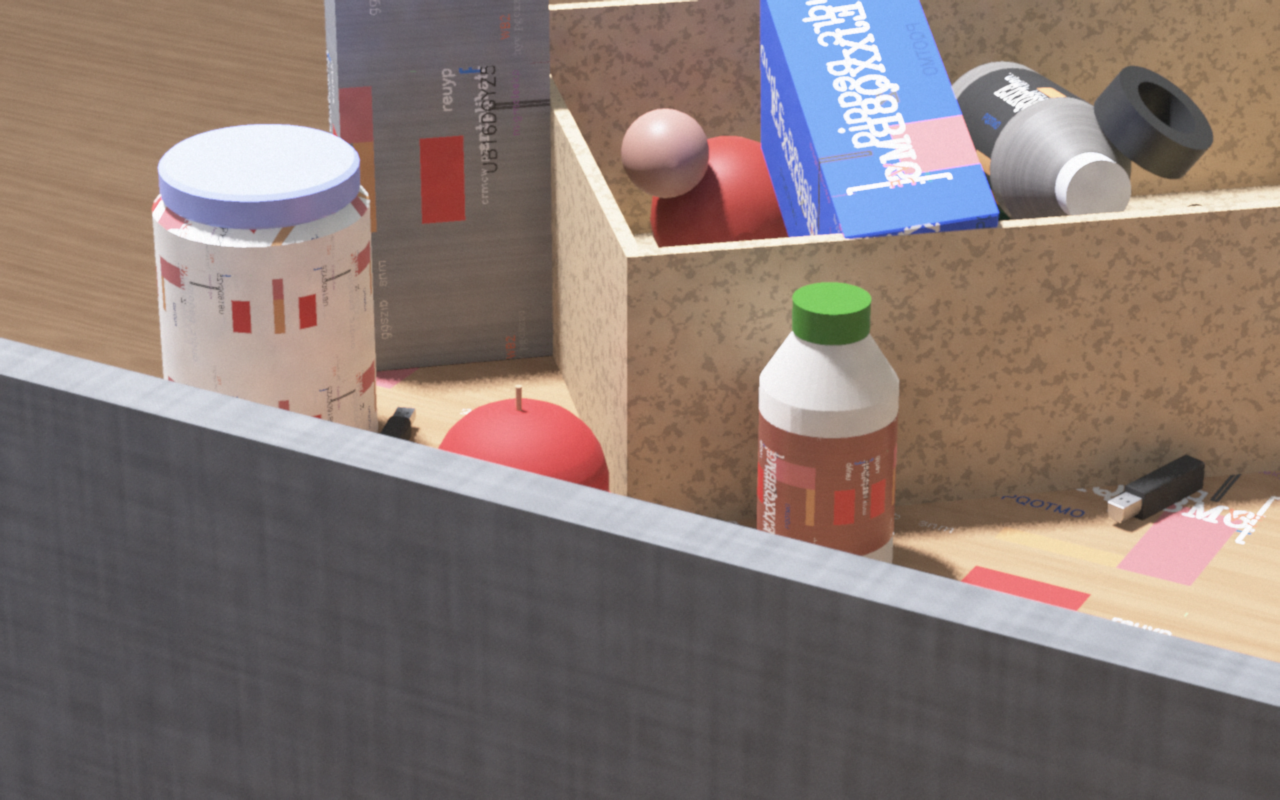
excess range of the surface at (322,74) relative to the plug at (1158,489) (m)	2.7
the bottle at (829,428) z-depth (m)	1.2
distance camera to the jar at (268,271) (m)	1.3
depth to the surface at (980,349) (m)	1.3
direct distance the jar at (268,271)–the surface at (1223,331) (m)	0.4
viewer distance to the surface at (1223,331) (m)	1.3
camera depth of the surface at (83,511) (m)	1.0
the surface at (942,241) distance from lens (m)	1.3
